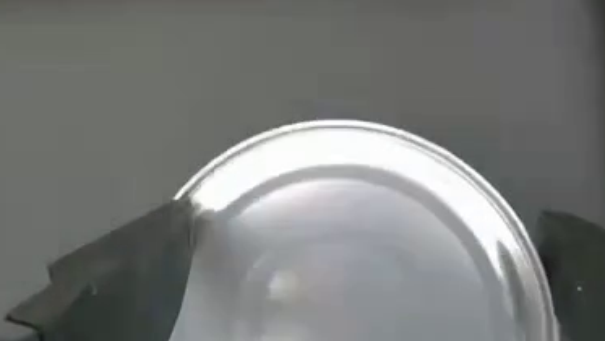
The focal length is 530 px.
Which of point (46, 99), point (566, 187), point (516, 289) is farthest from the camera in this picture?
point (46, 99)

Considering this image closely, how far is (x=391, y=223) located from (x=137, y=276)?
5.2 cm

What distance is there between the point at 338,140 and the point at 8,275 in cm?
14.9

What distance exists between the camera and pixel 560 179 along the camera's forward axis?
0.172m

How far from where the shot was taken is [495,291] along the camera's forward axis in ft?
0.352

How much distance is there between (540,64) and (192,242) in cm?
13.1

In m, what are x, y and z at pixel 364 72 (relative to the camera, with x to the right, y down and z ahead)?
(0.021, -0.034, 0.180)

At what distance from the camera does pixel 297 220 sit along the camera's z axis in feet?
0.367

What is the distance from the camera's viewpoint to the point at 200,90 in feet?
0.611

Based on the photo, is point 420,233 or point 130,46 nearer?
point 420,233

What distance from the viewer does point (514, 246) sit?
10.5 centimetres

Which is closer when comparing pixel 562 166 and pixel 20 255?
pixel 562 166

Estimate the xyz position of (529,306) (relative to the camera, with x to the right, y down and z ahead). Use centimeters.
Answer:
(4.6, 2.7, 10.6)

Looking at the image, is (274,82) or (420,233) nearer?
(420,233)

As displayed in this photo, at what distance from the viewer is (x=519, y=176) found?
0.569 feet

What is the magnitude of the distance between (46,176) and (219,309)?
11.0 centimetres

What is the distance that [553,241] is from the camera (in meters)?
0.099

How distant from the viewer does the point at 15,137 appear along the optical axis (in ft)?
0.635

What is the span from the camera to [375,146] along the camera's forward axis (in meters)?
0.105

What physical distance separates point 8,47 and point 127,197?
0.072 m

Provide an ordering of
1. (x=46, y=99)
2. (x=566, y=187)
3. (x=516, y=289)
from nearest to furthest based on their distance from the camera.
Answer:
(x=516, y=289) → (x=566, y=187) → (x=46, y=99)

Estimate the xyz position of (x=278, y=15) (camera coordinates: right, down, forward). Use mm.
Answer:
(-8, -55, 183)
